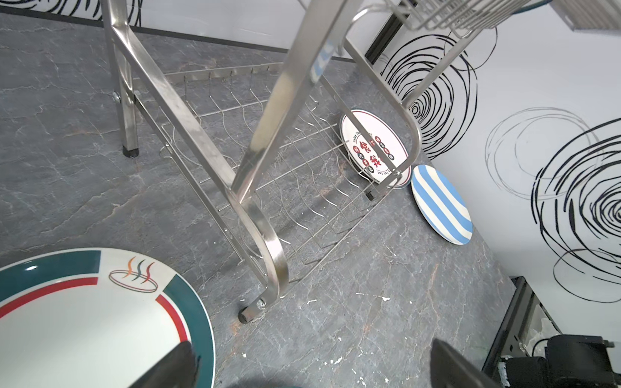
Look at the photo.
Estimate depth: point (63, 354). 19.9 cm or so.
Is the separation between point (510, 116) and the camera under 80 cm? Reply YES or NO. YES
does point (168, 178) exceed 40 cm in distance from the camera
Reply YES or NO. NO
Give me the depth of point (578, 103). That's 51.7 cm.
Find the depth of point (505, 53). 58.9 cm, roughly.
